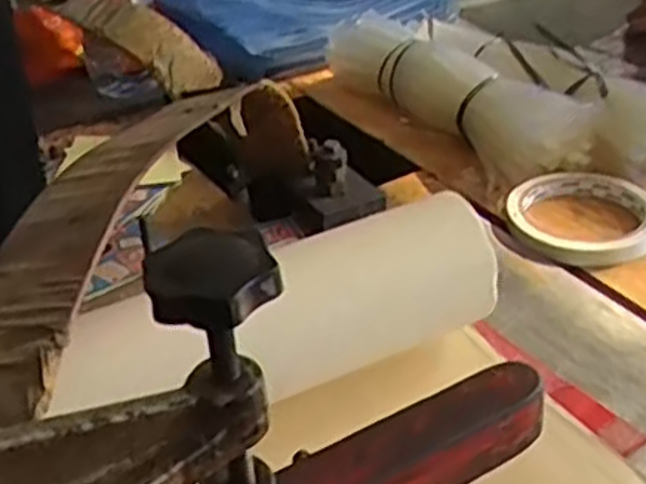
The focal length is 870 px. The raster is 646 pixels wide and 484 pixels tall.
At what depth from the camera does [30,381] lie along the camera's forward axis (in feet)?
0.971

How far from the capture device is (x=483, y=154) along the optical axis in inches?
24.87

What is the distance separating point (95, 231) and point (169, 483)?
138mm

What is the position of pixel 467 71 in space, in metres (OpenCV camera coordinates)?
(0.113, -0.134, 0.678)

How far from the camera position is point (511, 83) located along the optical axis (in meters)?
0.643

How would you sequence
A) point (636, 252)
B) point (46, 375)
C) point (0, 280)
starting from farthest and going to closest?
1. point (636, 252)
2. point (0, 280)
3. point (46, 375)

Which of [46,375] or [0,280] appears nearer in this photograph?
[46,375]

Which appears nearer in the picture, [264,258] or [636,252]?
[264,258]

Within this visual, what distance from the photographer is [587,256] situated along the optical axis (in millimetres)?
518

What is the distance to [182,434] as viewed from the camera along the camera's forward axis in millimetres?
242

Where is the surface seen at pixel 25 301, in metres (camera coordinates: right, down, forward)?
(-0.109, 0.022, 0.324)

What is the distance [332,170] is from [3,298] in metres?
0.273

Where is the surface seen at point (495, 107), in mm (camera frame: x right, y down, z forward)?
(125, -98, 626)

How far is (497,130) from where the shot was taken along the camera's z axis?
2.050 ft

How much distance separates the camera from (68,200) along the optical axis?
1.205 ft

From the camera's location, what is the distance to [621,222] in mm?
557

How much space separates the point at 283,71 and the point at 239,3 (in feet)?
0.243

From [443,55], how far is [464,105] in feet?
0.326

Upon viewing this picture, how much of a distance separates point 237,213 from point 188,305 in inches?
14.93

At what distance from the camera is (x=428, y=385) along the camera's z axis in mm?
417

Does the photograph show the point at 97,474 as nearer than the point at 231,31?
Yes

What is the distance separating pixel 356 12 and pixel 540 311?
0.408 metres

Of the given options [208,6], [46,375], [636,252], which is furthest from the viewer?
[208,6]
